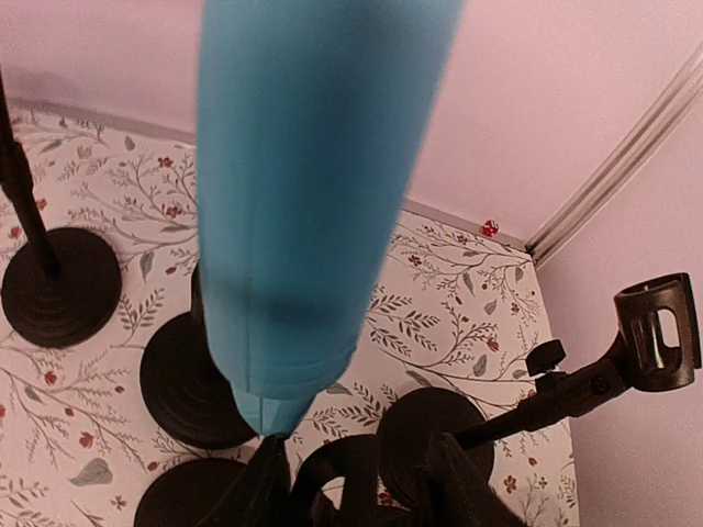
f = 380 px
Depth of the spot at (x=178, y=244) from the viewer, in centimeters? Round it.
32 cm

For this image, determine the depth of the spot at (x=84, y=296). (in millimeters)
239 mm

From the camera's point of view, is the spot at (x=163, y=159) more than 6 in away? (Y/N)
Y

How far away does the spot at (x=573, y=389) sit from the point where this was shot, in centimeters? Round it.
16 cm

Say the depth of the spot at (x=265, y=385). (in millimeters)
62 mm

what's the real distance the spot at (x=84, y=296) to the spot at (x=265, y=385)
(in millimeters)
263 mm

